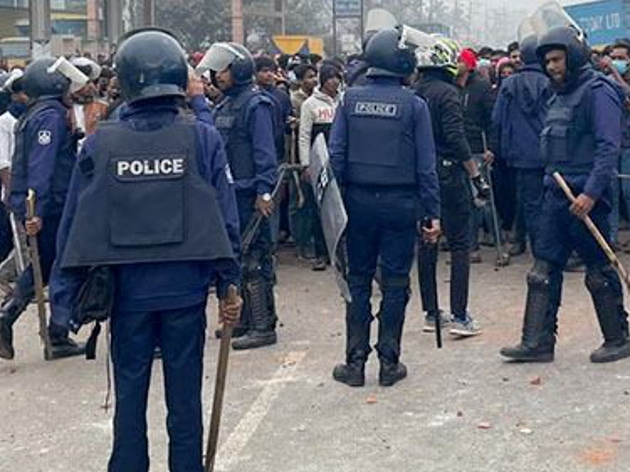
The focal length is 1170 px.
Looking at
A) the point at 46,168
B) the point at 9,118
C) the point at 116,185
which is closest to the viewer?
the point at 116,185

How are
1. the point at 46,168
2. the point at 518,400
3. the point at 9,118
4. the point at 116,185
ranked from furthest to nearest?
the point at 9,118 > the point at 46,168 > the point at 518,400 > the point at 116,185

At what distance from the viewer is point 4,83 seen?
1069 centimetres

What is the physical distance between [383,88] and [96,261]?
112 inches

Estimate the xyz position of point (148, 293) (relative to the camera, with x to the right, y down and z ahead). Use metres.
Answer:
(-0.71, 0.24, 5.05)

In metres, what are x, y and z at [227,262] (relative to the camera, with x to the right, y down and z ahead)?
(-0.38, 0.12, 5.18)

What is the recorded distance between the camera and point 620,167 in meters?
11.4

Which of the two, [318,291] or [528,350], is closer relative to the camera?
[528,350]

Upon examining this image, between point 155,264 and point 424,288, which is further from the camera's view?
point 424,288

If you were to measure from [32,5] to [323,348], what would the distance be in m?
24.4

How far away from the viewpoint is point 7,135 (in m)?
10.3

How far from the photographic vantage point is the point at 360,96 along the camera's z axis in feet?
23.9

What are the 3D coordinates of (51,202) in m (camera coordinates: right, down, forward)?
(-1.82, -0.23, 8.19)

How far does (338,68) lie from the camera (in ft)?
37.8

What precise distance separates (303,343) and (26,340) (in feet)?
7.09

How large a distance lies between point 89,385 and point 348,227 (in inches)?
76.3

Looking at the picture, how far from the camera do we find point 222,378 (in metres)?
5.34

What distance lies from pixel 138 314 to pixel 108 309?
13 centimetres

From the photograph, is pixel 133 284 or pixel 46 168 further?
pixel 46 168

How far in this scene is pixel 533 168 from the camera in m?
10.1

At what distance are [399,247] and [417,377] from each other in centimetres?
87

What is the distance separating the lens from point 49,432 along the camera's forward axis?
6570 millimetres

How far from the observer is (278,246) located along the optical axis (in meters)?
12.8
